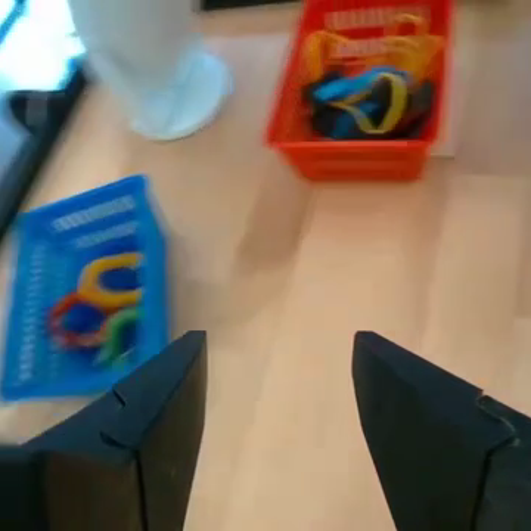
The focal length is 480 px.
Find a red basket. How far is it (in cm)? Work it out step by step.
Position in the image: (326, 160)
Endpoints: (278, 90), (444, 90)
Size in the image = 444 - 278 = 166 px
Actual size ~ 11.2 cm
Distance from the camera = focal length * actual size / size in the image = 480 * 11.2 / 166 = 32.4 cm
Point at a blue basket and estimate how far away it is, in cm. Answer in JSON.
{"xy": [101, 223], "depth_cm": 38.2}
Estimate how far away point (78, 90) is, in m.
0.518
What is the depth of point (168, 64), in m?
0.391
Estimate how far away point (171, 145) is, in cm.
44.0
